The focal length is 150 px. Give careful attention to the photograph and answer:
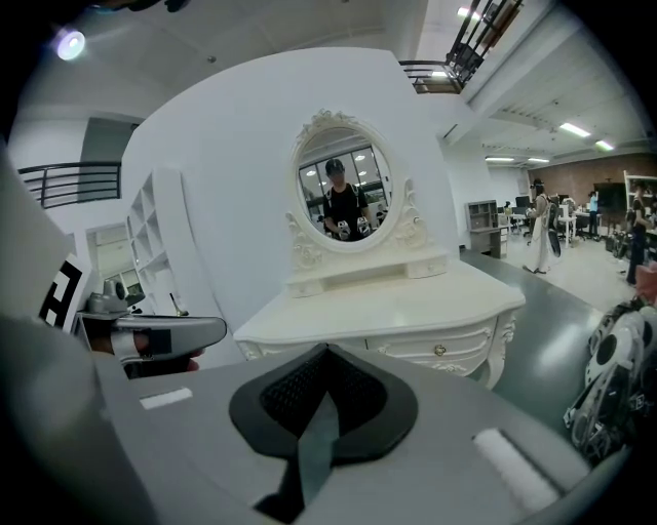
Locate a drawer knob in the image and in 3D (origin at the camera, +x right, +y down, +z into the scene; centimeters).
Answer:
[438,351], at (29.0, 22.2, 32.9)

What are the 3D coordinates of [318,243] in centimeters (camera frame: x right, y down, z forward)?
(-4.8, -11.2, 73.0)

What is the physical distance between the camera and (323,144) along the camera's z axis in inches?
25.28

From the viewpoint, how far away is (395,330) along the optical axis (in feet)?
1.146

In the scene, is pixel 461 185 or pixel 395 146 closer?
pixel 395 146

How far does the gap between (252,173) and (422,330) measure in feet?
3.393

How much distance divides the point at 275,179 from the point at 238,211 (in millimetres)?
313

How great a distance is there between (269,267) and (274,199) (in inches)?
14.91

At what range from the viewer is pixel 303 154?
666 millimetres

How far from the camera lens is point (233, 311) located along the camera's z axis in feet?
3.496

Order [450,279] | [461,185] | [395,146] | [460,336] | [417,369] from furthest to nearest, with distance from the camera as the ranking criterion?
[461,185] > [395,146] > [450,279] > [460,336] > [417,369]

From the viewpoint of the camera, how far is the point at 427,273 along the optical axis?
0.546 meters

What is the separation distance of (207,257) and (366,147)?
50.07 inches

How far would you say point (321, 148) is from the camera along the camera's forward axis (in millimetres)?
658

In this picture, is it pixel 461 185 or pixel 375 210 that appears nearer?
pixel 375 210

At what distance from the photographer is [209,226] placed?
3.034 ft

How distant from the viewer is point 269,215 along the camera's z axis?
782 mm

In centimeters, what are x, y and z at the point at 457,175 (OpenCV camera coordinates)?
(278.1, -197.9, 249.5)
